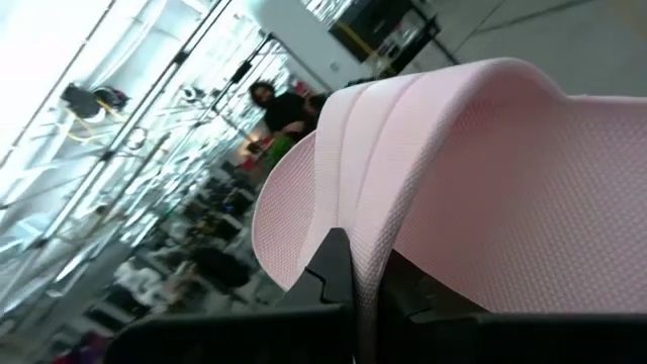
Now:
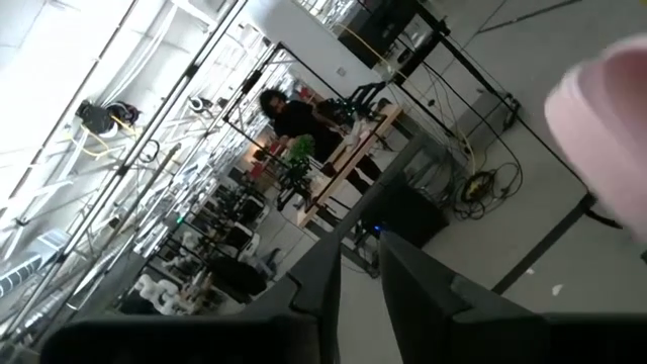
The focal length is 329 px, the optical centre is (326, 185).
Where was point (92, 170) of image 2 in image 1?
[78, 155]
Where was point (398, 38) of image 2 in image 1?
[392, 35]
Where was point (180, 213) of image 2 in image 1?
[170, 204]
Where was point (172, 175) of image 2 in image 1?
[161, 164]
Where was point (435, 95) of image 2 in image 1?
hidden
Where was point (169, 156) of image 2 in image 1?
[158, 145]
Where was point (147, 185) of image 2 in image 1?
[134, 173]
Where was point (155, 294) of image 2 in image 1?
[136, 283]
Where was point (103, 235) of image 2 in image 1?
[89, 222]
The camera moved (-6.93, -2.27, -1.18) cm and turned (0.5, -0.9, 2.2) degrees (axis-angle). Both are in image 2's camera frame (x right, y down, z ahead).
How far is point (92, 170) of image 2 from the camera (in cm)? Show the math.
Match in image 1: (78, 155)
Lens distortion: small
With the camera's turn undone = (78, 155) rotated by (-0.5, 0.9, -2.2) degrees = (85, 168)
Parallax in x = 85 − 92 = -7 px, too small to triangulate
Estimated depth ≈ 407.7 cm
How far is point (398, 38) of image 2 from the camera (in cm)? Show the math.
Match in image 1: (392, 35)
Lens distortion: small
With the camera's turn undone = (392, 35) rotated by (-0.5, 0.9, -2.2) degrees = (391, 35)
Parallax in x = 391 − 398 = -7 px, too small to triangulate
Estimated depth ≈ 242.8 cm
